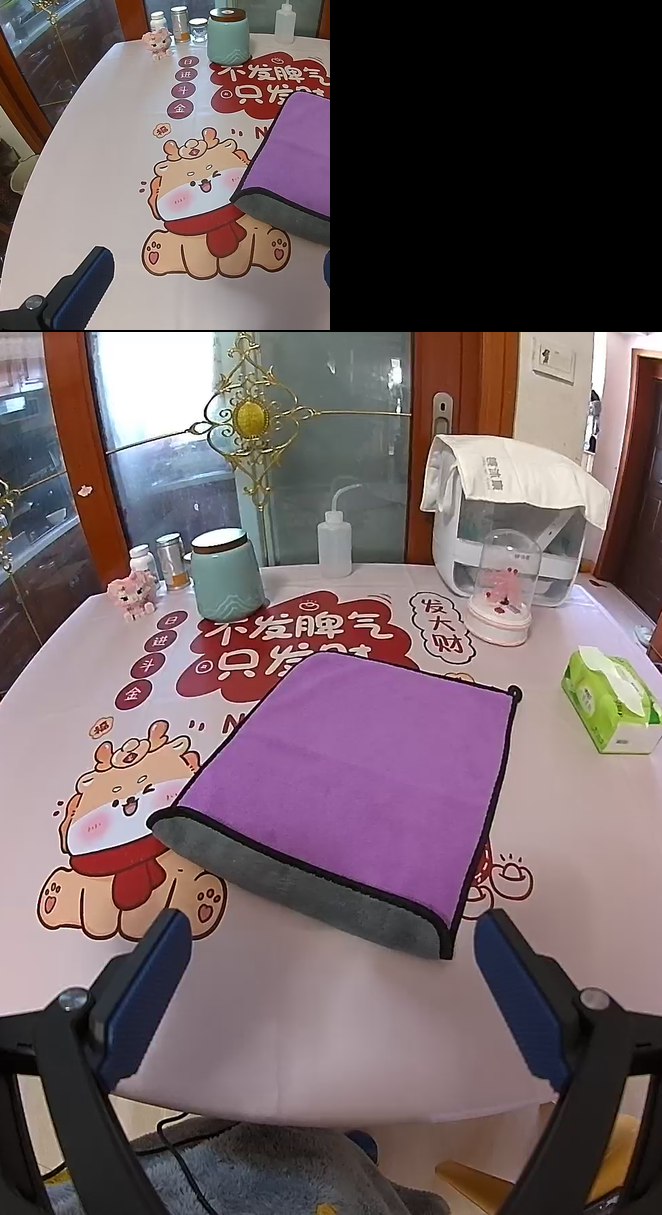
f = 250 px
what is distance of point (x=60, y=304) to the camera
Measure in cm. ~7.3 cm.
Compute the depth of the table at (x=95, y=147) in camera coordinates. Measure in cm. ~50.8 cm.
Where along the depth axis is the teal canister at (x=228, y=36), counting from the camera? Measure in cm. ~53.6 cm.
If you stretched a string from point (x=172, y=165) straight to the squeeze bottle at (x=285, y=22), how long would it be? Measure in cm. ~56.6 cm.
